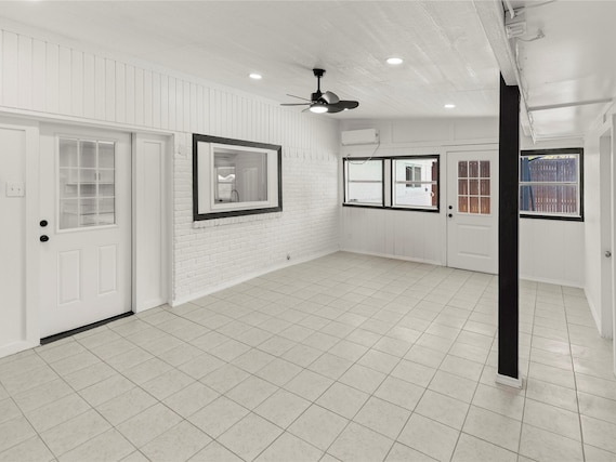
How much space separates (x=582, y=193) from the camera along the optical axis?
5167 mm

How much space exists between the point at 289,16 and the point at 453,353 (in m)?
3.11

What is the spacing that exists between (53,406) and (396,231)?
19.6 ft

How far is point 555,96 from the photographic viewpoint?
2993 mm

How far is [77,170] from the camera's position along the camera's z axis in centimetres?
354

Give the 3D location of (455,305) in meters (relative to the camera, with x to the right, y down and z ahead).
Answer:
(1.82, 0.93, 4.42)

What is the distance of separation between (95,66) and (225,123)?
1.74 m

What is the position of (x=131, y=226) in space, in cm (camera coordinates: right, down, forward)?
(-204, -5, 405)

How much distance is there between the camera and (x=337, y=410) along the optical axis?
2.36 metres

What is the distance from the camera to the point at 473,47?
3066mm

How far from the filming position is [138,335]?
11.5ft

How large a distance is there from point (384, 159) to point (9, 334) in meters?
6.23

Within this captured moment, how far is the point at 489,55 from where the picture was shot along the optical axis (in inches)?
127

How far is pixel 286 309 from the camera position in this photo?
4.23 m

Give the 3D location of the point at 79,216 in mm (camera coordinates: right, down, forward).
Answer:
(-2333, -143, 3575)

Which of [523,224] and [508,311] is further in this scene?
[523,224]

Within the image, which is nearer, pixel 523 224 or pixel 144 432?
pixel 144 432

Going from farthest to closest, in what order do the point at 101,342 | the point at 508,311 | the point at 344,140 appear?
the point at 344,140
the point at 101,342
the point at 508,311

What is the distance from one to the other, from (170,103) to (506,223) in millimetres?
3721

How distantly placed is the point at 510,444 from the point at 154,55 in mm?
4391

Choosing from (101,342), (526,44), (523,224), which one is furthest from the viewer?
(523,224)

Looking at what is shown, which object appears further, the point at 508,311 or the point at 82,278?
the point at 82,278

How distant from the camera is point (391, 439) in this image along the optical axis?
2.09m
